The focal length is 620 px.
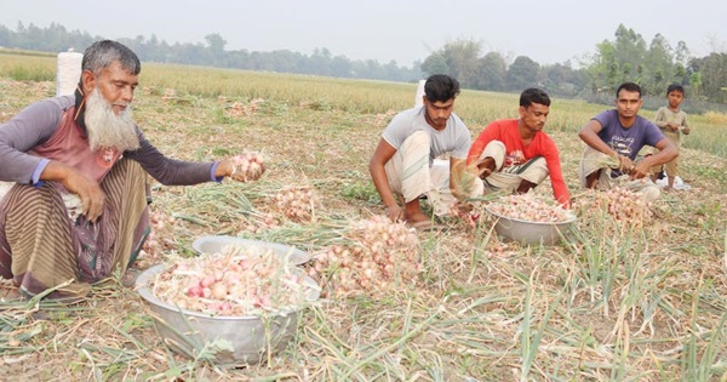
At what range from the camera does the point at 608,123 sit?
15.3 ft

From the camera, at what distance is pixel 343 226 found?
3070 mm

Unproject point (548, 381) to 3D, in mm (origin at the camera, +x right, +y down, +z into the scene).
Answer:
(583, 601, 1941)

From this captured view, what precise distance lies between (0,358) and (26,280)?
301mm

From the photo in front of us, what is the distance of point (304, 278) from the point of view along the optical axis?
82.7 inches

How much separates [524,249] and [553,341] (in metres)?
1.09

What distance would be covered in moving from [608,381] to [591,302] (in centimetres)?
65

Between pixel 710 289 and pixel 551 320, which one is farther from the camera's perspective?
pixel 710 289

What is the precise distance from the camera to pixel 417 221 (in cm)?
370

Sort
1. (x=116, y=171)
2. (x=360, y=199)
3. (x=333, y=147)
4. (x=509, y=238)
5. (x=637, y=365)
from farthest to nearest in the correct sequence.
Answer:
(x=333, y=147) > (x=360, y=199) > (x=509, y=238) > (x=116, y=171) > (x=637, y=365)

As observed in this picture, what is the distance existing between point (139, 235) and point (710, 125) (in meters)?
18.5

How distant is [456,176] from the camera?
365 cm

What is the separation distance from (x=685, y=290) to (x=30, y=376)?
2.70m

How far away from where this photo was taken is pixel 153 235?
112 inches

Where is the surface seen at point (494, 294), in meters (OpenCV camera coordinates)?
(0.55, 0.43, 2.59)

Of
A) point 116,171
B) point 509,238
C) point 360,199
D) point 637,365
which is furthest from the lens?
point 360,199

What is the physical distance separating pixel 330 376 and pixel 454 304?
0.81 meters

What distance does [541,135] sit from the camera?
4078mm

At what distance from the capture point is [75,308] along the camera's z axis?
7.29 feet

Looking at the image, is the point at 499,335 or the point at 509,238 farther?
the point at 509,238

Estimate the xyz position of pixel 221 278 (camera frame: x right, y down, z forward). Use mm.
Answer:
(-442, 271, 1907)

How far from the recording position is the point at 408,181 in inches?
144

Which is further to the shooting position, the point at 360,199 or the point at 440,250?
the point at 360,199
